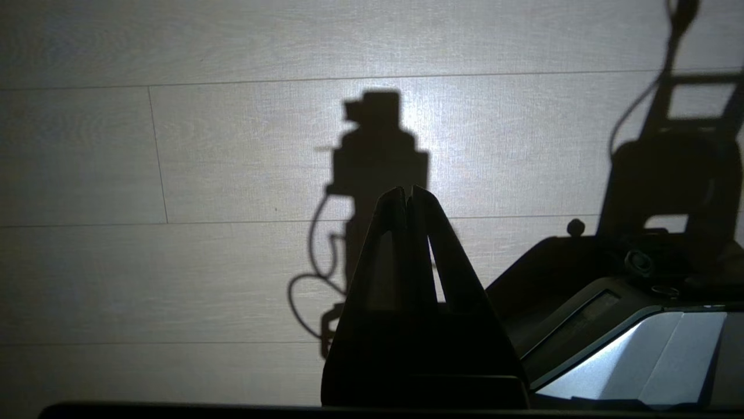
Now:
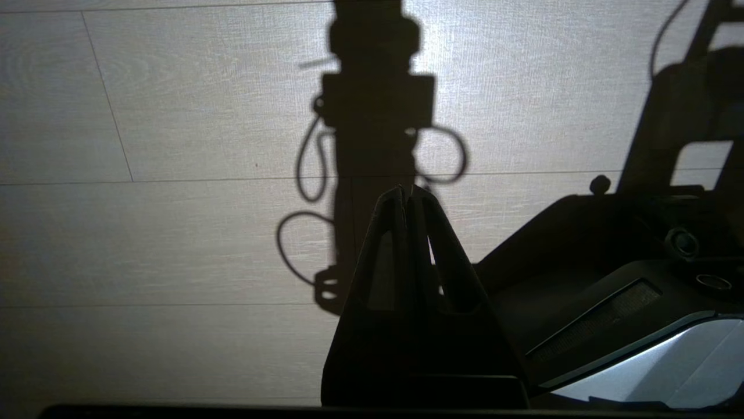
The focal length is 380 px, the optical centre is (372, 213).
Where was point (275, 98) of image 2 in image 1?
[296, 152]
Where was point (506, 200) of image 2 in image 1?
[494, 241]
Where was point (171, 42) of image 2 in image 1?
[215, 108]
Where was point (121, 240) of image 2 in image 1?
[149, 277]
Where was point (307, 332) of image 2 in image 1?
[312, 372]
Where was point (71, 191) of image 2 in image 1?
[112, 232]
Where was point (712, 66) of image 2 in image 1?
[653, 128]
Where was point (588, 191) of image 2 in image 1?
[566, 233]
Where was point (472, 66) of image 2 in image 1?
[457, 127]
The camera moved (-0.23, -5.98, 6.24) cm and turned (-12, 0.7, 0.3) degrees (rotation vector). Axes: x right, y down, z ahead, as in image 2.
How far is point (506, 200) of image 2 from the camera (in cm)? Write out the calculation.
Match in image 1: (494, 241)
Lens distortion: small
Corrected for the turn = (494, 241) rotated by (12, -0.7, -0.3) degrees = (490, 160)
Shift in y = 160 - 200 = -40 px
Pixels from centre = 160 - 213 = -53 px
Depth = (focal length * move down - pixels from centre * move ahead) / shift = (380 * (-5.98) - (-53) * 6.24) / (-40) = (-2272.4 - (-330.72)) / (-40) = -1941.68 / (-40) = 48.5 cm
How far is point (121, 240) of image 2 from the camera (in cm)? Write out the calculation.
Match in image 1: (149, 277)
Lens distortion: small
Corrected for the turn = (149, 277) rotated by (12, -0.7, -0.3) degrees = (146, 198)
Shift in y = 198 - 240 = -42 px
Pixels from centre = 198 - 213 = -15 px
Depth = (focal length * move down - pixels from centre * move ahead) / shift = (380 * (-5.98) - (-15) * 6.24) / (-42) = (-2272.4 - (-93.6)) / (-42) = -2178.8 / (-42) = 51.9 cm
